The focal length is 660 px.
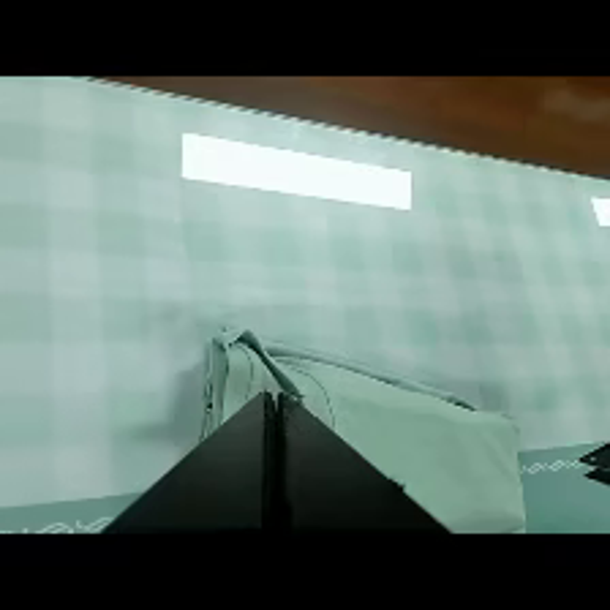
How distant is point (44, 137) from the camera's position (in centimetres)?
54.4

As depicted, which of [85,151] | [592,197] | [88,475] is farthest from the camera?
[592,197]

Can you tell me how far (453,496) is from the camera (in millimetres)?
566

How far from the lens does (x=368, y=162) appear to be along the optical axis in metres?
0.72

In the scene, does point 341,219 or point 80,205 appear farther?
point 341,219

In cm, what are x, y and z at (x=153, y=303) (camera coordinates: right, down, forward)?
(-10.7, -1.0, 53.8)

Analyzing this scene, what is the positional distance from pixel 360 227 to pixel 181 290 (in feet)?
0.72

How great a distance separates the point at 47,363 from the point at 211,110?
0.30m

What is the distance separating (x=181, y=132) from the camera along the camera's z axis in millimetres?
611

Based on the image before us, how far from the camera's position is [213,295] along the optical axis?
1.861 feet

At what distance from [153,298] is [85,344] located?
2.76 inches

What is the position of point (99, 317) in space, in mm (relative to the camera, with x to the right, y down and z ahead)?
(-145, 1, 512)

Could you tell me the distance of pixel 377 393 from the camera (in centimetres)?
57.5

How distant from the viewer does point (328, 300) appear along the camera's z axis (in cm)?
62.4

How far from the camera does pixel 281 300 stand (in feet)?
1.96

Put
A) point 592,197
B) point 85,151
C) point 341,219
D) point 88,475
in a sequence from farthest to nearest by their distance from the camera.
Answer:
point 592,197 → point 341,219 → point 85,151 → point 88,475

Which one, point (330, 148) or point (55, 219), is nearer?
point (55, 219)

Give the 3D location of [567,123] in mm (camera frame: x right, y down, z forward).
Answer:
(345, -234, 797)

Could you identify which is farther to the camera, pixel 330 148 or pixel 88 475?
pixel 330 148

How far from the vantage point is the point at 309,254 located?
633 millimetres

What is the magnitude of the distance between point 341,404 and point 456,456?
0.391 feet

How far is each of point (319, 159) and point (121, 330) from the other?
295 millimetres

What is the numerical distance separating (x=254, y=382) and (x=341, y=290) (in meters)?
0.15
